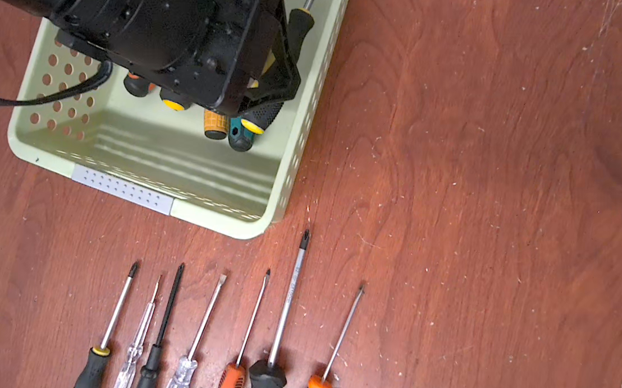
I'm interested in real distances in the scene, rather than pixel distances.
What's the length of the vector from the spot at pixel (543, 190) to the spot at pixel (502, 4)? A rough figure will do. The distance is about 0.14 m.
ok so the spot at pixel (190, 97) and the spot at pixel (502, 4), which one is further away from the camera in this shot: The spot at pixel (502, 4), I'd say.
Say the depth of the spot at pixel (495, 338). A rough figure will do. About 0.28 m.
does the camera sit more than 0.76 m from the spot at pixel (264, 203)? no
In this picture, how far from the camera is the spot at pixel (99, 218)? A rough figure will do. Somewhere near 0.33 m.
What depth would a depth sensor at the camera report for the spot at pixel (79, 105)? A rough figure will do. Roughly 0.31 m from the viewpoint.
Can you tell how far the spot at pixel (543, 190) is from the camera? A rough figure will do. 0.29 m.
